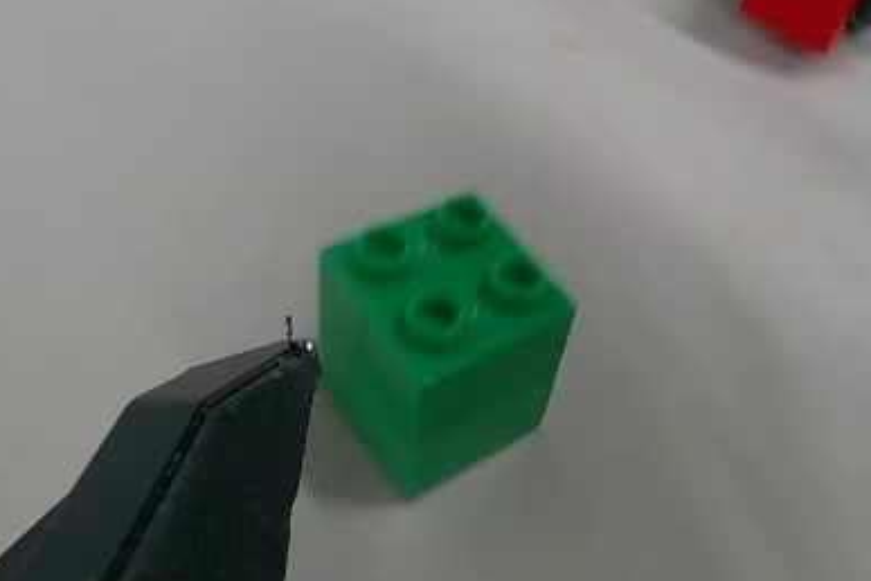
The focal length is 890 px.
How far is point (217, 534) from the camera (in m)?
0.07
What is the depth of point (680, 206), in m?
0.22
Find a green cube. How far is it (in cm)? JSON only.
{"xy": [444, 336], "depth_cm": 13.2}
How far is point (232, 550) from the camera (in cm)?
7.5
